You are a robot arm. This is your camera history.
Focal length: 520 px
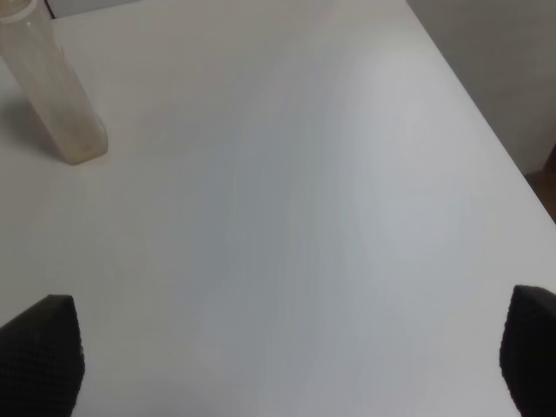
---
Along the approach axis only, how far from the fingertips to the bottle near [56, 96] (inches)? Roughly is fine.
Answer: 13
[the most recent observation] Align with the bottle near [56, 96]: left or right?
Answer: left
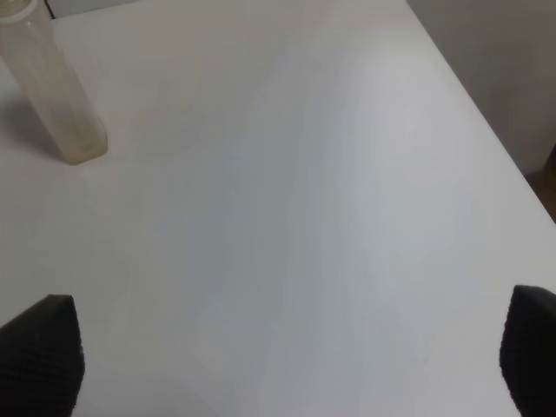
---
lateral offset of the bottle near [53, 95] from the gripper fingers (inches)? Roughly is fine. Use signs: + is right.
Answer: -7
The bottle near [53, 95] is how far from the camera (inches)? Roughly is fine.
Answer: 17
